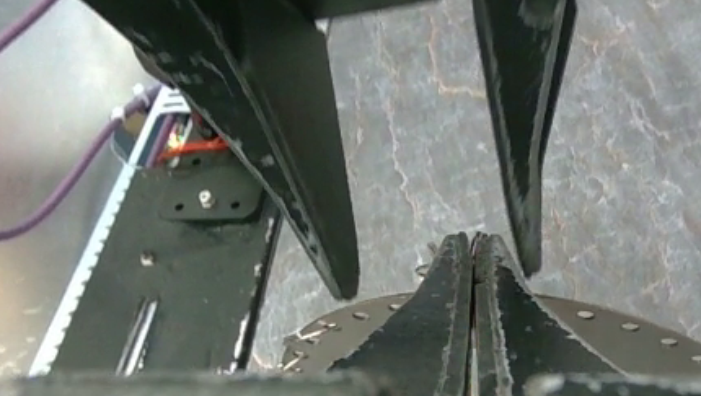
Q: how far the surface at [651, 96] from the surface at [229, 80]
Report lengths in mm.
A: They're about 404 mm apart.
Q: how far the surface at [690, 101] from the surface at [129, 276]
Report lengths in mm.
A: They're about 395 mm apart.
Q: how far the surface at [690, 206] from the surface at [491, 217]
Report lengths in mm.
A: They're about 126 mm apart.
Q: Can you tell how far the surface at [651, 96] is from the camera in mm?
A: The depth is 473 mm.
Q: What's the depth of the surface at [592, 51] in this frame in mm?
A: I'd say 514 mm.
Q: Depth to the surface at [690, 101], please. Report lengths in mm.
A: Maybe 461 mm.
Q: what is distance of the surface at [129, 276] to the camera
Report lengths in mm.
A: Depth: 487 mm.
